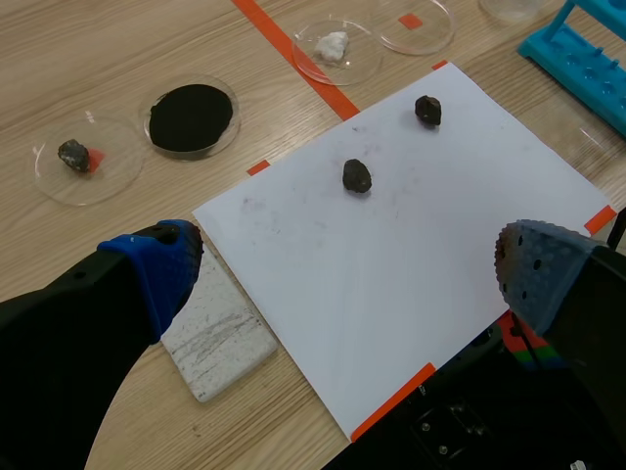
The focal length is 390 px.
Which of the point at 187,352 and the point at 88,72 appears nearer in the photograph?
the point at 187,352

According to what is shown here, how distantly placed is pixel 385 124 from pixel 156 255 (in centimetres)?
30.5

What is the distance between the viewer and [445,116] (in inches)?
14.28

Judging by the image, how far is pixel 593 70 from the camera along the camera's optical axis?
14.74 inches

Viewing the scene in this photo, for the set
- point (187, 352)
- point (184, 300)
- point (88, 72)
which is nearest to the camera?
point (184, 300)

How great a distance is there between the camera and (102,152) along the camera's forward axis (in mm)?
333

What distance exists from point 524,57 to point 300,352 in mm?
377

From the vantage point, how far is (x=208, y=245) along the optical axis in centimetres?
30.3

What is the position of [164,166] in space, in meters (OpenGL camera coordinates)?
(-0.131, 0.065, -0.330)

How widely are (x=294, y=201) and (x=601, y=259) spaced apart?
0.258 m

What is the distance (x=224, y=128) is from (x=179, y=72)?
0.086 metres

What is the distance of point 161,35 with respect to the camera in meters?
0.393

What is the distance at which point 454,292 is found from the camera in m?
0.295

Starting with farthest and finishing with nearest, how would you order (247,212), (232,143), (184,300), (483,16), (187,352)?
(483,16)
(232,143)
(247,212)
(187,352)
(184,300)

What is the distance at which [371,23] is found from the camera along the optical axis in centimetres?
40.9

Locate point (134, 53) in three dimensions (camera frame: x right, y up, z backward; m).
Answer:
(-0.182, 0.189, -0.382)

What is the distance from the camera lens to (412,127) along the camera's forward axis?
0.356m

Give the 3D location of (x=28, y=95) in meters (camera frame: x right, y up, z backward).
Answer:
(-0.269, 0.137, -0.356)

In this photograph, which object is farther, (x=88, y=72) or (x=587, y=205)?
(x=88, y=72)

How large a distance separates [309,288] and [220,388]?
0.093 m

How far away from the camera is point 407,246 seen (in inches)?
12.14

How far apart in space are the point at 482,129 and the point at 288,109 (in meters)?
0.183
